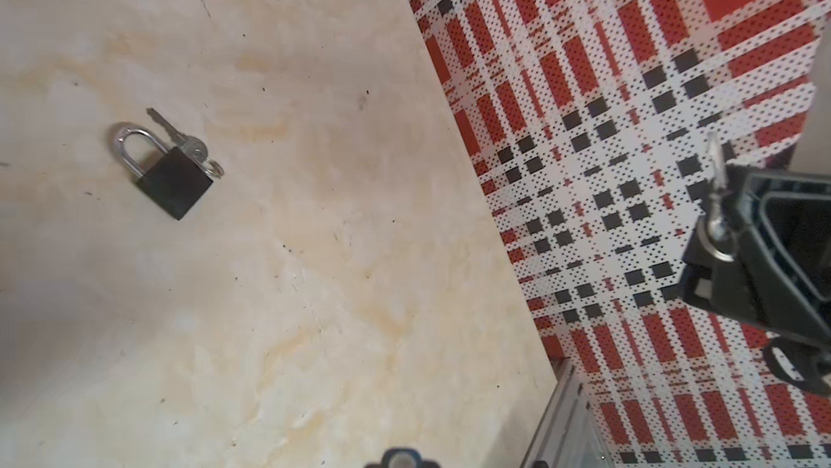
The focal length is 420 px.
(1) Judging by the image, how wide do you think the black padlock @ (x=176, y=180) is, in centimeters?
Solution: ~2.9 centimeters
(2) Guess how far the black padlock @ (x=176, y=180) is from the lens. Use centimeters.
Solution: ~23.8 centimeters
